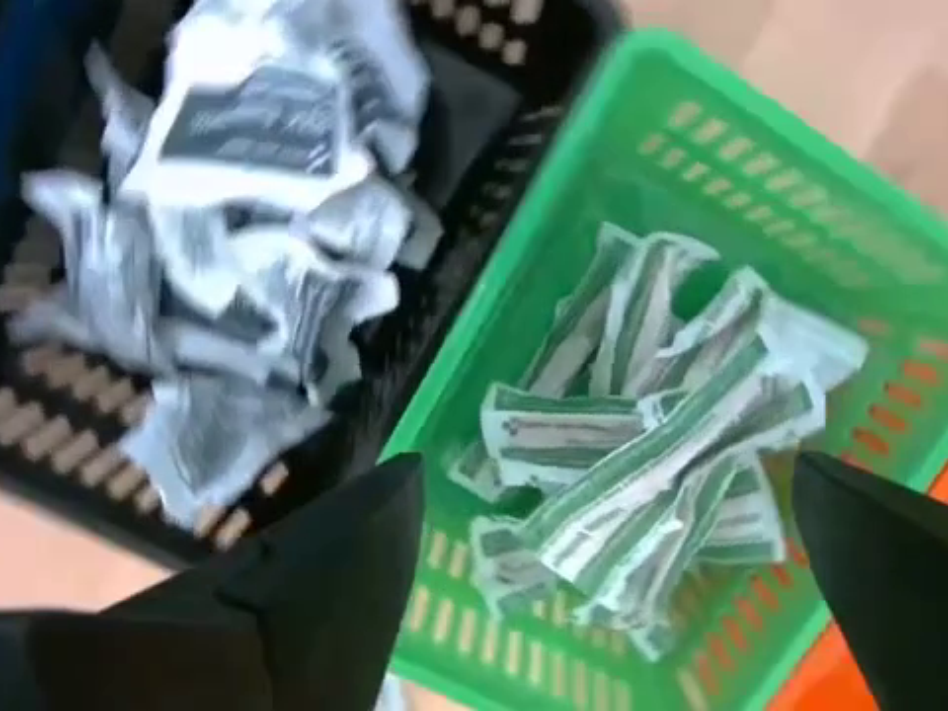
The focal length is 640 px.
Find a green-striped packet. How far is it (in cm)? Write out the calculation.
Location: (670, 255)
Opposite edges: (595, 394), (683, 238)
Size in pixels = sqrt((683 - 595)**2 + (394 - 238)**2) = 179 px
Actual size ~ 4.7 cm
Distance from the camera = focal length * actual size / size in pixels = 640 * 4.7 / 179 = 16.8 cm
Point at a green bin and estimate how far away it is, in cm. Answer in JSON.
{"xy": [684, 157], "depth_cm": 16.4}
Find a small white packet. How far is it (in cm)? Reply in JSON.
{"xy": [222, 423], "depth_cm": 16.3}
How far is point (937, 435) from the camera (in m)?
0.14
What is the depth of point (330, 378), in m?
0.17
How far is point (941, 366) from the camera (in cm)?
15.3
